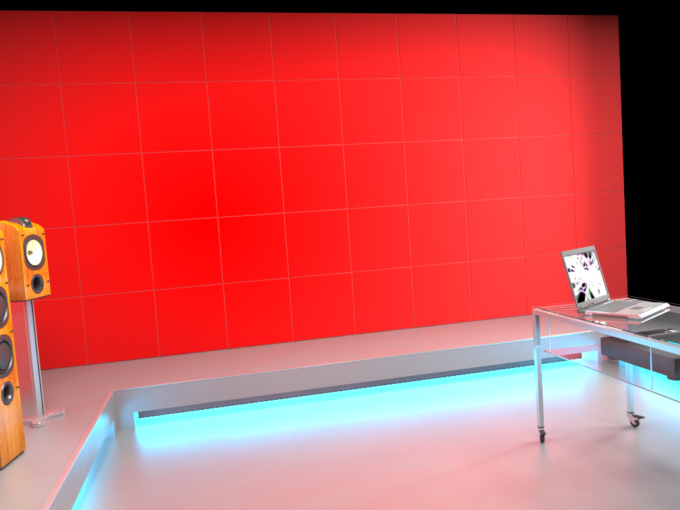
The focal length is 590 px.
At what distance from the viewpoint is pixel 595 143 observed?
199 inches

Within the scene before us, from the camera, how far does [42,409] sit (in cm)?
305

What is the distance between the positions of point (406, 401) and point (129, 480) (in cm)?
170

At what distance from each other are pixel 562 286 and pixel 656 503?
9.60 feet

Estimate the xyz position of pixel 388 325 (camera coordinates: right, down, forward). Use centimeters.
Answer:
(39, 57, 474)

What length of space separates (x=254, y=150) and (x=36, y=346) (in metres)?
2.09

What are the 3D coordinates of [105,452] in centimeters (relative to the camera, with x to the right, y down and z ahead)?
(-129, 108, 323)

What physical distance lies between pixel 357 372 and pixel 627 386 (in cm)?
160

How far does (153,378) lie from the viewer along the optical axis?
12.3ft

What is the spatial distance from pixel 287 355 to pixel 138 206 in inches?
60.0

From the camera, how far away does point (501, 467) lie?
2.72 meters

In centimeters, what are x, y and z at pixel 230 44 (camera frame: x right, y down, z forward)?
(-81, -155, 435)

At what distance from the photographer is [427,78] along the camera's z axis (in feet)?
15.4

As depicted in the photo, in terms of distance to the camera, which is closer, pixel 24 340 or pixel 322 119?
pixel 24 340

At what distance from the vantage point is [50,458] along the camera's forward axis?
8.32 feet

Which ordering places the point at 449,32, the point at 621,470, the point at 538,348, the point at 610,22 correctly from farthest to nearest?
the point at 610,22 → the point at 449,32 → the point at 538,348 → the point at 621,470

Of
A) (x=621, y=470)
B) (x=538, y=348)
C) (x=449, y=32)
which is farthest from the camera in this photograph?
(x=449, y=32)

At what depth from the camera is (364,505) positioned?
245 centimetres

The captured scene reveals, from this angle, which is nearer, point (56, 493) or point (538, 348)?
point (56, 493)

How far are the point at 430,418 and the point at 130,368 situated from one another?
6.80 ft

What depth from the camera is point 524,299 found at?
197 inches

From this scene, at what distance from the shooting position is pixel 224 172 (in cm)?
440

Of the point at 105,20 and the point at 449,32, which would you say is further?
the point at 449,32
